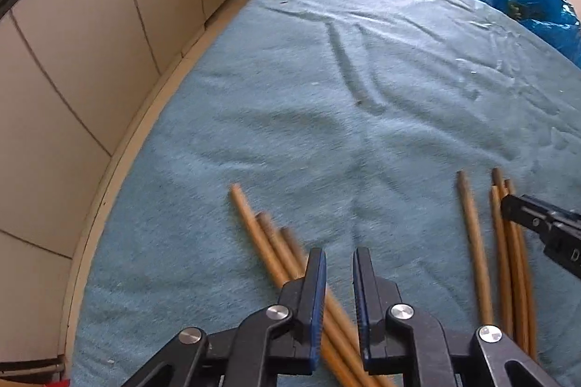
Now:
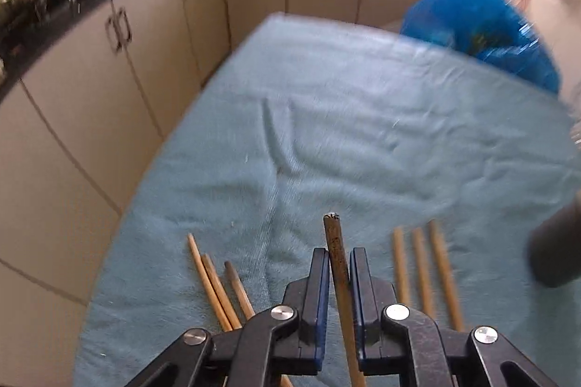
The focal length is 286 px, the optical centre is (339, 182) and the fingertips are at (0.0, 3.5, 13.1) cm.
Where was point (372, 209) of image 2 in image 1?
[466, 162]
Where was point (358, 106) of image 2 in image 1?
[432, 47]
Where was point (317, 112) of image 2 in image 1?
[392, 43]
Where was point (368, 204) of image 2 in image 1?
[462, 155]
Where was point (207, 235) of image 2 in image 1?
[267, 181]
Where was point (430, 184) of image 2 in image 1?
[512, 143]
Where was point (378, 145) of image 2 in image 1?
[460, 92]
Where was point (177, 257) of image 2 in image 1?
[221, 214]
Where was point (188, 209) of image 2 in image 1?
[238, 146]
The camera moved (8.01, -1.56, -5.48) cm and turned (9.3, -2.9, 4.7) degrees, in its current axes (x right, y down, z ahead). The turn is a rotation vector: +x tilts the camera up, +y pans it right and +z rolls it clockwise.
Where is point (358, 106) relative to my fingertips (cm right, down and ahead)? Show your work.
Same point in image 1: (432, 47)
Lens distortion: too large to triangulate
Estimated depth ≈ 33.4 cm
Right of the camera ≈ 2.3 cm
Down from the camera ≈ -9.1 cm
Offset = (right, down, depth) − fingertips = (2.3, -9.1, 33.4) − (0.0, 3.5, 13.1) = (2.3, -12.6, 20.3) cm
Would the fingertips close on that exact spot? no
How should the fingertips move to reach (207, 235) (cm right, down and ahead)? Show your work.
Same point in image 1: (267, 181)
Lens distortion: too large to triangulate
Estimated depth ≈ 22.2 cm
Right of the camera ≈ -11.3 cm
Down from the camera ≈ 4.5 cm
Offset = (right, down, depth) − fingertips = (-11.3, 4.5, 22.2) − (0.0, 3.5, 13.1) = (-11.3, 1.0, 9.1) cm
Would the fingertips close on that exact spot? no
